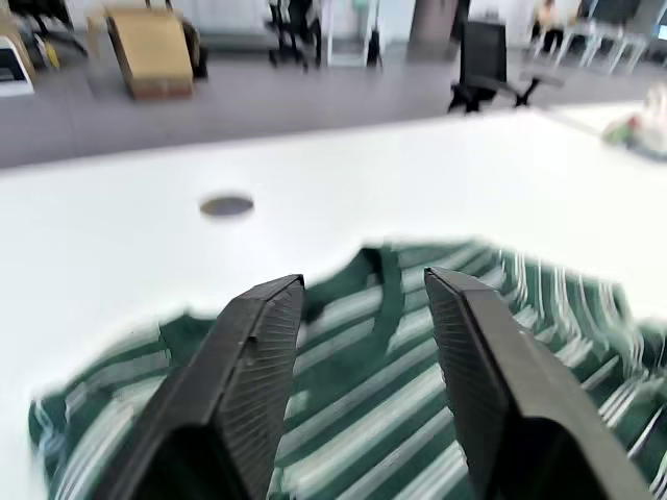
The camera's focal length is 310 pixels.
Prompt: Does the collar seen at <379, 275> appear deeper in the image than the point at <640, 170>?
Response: no

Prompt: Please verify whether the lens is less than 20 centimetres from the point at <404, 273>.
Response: no

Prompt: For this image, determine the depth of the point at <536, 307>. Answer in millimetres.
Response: About 265 millimetres.

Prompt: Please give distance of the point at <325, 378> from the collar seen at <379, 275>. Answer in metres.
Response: Somewhere around 0.107 metres.

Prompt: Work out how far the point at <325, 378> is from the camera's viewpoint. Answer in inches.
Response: 8.3 inches from the camera.

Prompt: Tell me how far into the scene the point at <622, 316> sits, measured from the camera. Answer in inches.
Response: Roughly 10.3 inches from the viewpoint.

